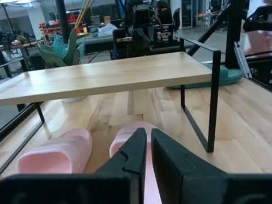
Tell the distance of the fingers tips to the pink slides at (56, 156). 30.4 cm.
